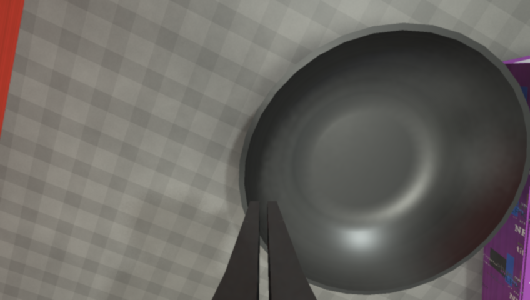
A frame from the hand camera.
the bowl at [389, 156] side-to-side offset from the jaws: Right by 3in.
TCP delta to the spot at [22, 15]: Left by 5in, up by 3in and forward by 3in.
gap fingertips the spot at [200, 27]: 5in.
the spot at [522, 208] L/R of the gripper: Right.
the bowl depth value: 7in.
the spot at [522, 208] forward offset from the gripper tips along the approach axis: 2in.
